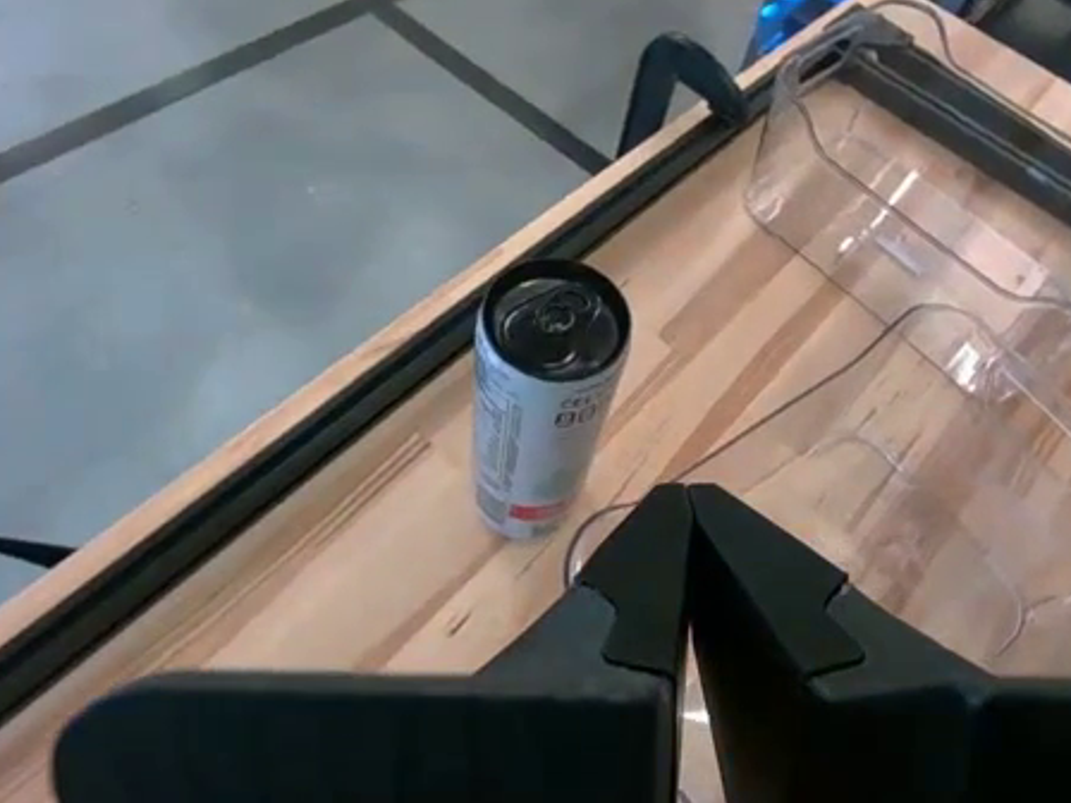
[request] Depth reading at the lone can?
[reply] approximately 0.279 m
[request] Would the lone can make it through a 0.077 m-wide passage?
[reply] yes
